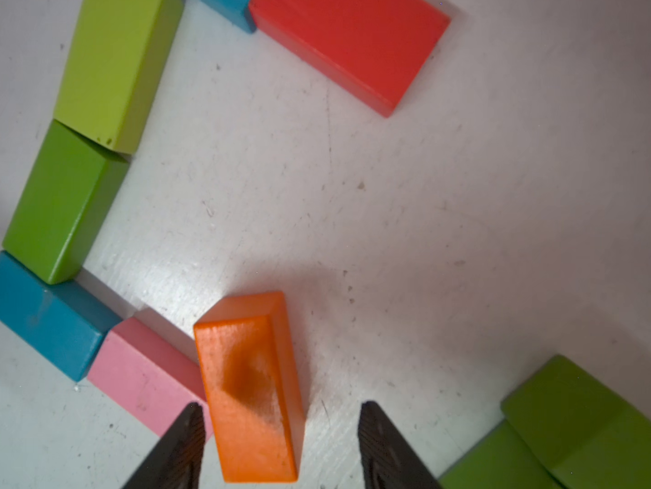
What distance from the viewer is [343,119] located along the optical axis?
0.120 m

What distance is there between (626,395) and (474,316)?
59 mm

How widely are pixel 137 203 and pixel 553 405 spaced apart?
0.577ft

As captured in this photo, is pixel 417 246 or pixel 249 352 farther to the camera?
pixel 417 246

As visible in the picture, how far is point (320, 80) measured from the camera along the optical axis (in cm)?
11.8

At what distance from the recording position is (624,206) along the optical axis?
12.2cm

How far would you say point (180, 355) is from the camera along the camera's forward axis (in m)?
0.133

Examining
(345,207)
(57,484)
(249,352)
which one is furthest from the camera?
(57,484)

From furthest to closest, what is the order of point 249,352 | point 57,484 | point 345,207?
point 57,484
point 345,207
point 249,352

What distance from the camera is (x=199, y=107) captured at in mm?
121

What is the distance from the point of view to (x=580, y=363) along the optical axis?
0.425ft

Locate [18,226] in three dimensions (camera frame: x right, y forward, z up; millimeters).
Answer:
(-133, 116, 7)

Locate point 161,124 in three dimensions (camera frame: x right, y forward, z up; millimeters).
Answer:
(-70, 123, 48)

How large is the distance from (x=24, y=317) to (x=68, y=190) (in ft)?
0.199

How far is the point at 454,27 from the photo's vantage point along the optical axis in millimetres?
116

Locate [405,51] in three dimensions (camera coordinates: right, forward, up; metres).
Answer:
(0.025, 0.103, 0.058)

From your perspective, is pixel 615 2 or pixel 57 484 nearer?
pixel 615 2

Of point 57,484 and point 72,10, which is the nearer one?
point 72,10

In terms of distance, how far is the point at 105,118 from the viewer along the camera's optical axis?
0.109 meters

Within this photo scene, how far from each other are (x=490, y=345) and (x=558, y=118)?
81mm

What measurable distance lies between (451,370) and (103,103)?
17.0 centimetres

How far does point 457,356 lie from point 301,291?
6.7cm

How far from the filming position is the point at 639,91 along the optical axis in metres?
0.117
